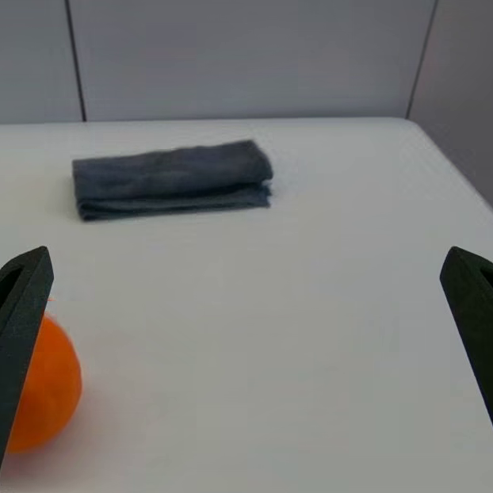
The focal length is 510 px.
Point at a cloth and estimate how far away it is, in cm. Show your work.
Location: (212, 177)
Edge pixels: (75, 187), (272, 172)
Size in pixels = √((272 - 75)² + (187 - 172)²) = 198 px
Physical size ≈ 17.7 cm
Distance = focal length × physical size / size in pixels = 510 × 17.7 / 198 = 45.6 cm
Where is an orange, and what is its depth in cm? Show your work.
Location: (50, 394)
Edge pixels: (36, 446), (67, 335)
Size in pixels = √((67 - 36)² + (446 - 335)²) = 115 px
Physical size ≈ 5.6 cm
Distance = focal length × physical size / size in pixels = 510 × 5.6 / 115 = 24.8 cm
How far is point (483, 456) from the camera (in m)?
0.263
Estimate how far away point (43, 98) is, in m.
0.598
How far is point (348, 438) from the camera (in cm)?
27.2
